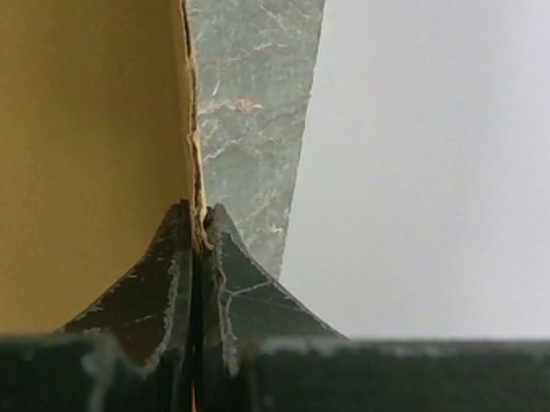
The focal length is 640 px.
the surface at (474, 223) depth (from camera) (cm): 58
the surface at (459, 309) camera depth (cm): 58
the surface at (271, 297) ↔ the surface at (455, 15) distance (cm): 57
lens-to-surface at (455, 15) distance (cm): 60
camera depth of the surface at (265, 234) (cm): 58
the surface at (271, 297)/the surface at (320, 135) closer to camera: surface at (271, 297)
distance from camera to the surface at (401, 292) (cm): 61
